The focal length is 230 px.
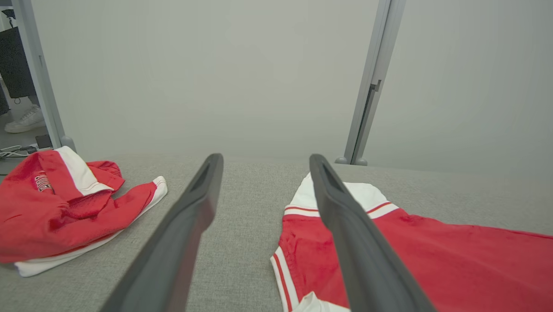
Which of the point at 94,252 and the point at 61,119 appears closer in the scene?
the point at 94,252

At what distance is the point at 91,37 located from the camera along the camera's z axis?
62.0 cm

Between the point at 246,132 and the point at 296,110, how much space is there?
0.586 ft

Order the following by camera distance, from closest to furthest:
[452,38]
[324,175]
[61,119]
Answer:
[324,175] < [452,38] < [61,119]

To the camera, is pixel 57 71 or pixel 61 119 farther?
pixel 61 119

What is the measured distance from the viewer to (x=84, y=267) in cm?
22.5

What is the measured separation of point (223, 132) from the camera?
750 millimetres

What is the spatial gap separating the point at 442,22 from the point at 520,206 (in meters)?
0.494

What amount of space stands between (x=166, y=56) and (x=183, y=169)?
1.390 feet

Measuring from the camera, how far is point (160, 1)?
576mm

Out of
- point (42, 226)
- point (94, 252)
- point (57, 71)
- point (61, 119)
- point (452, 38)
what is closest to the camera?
point (42, 226)

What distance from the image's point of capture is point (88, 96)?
70.5 centimetres

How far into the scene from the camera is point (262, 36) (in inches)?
24.08

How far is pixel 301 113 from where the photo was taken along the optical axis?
2.331 feet

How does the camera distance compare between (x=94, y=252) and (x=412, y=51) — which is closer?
(x=94, y=252)

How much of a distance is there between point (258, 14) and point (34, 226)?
0.616 metres

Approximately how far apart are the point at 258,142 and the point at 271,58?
0.269 meters

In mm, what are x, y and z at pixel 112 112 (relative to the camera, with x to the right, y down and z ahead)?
(-547, -144, 730)

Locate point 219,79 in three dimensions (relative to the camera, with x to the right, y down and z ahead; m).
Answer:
(-0.171, -0.229, 0.670)

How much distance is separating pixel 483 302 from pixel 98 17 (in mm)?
958

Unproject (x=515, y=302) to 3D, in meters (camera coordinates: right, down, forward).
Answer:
(0.228, 0.139, 0.206)

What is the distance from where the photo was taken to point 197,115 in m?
0.725

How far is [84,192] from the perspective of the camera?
277 millimetres
